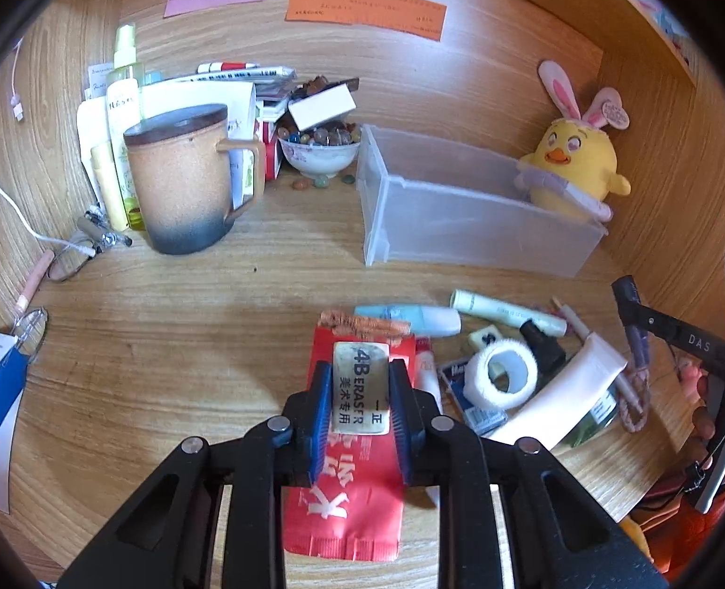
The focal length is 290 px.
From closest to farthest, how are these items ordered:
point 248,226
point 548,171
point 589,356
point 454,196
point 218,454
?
point 218,454 < point 589,356 < point 454,196 < point 248,226 < point 548,171

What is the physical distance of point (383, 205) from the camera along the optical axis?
0.196 meters

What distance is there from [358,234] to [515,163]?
253 mm

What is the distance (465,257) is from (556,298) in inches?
4.36

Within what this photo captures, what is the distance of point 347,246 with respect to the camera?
0.251m

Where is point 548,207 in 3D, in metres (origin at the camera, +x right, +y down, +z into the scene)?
(0.264, -0.123, 0.334)

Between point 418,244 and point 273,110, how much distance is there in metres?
0.207

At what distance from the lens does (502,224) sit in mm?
216

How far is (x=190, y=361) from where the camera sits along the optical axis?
0.152m

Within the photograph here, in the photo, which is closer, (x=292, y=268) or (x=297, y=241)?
(x=292, y=268)

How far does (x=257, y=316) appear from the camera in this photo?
18.5 cm

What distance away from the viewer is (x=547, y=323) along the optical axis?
0.654 ft

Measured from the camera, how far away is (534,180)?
340 mm

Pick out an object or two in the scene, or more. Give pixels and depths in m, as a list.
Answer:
- pale green tube (507, 310): 0.202 m
- lidded brown mug (184, 181): 0.169 m
- white tube (559, 392): 0.122 m
- translucent plastic bin (470, 205): 0.201 m
- red sachet (350, 472): 0.118 m
- white tape roll (505, 373): 0.165 m

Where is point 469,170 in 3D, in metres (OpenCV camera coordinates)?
(0.140, -0.163, 0.335)

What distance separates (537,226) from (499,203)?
5.4cm

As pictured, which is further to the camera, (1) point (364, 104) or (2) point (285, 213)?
(1) point (364, 104)

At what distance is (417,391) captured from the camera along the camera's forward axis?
0.305 feet
